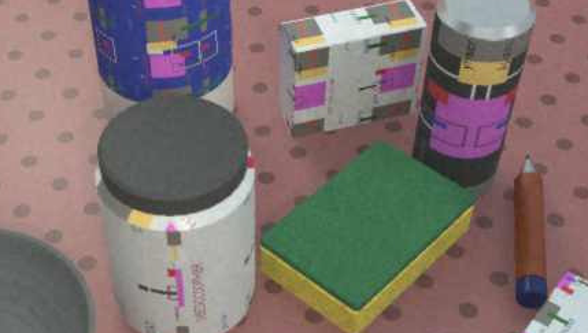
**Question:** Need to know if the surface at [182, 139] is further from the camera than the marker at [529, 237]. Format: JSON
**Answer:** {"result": false}

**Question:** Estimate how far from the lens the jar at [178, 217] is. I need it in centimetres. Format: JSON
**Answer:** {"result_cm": 47.5}

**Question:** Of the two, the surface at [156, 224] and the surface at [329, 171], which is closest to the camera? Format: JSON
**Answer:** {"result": "surface at [156, 224]"}

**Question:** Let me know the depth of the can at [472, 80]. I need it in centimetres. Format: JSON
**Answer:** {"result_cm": 55.4}

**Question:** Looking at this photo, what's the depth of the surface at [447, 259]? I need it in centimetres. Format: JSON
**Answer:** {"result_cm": 59.6}

